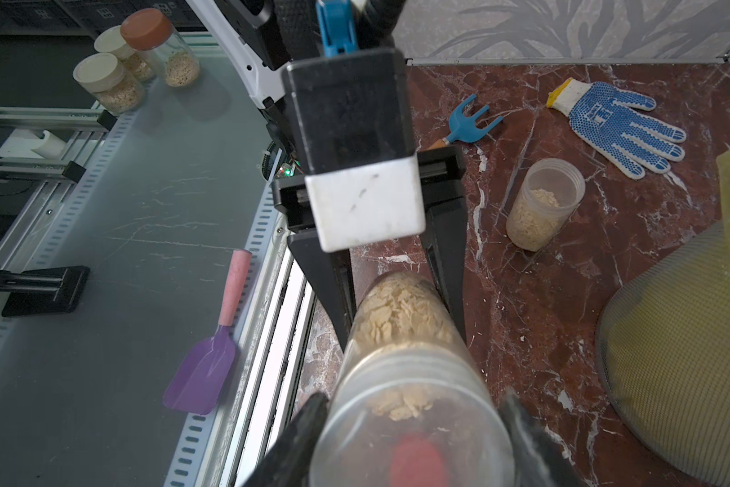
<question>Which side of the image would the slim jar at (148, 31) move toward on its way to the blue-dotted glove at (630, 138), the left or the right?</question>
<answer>Right</answer>
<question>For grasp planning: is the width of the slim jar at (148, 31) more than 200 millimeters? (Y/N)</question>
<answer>N</answer>
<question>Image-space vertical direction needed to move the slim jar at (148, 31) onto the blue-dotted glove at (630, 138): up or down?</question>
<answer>Down</answer>
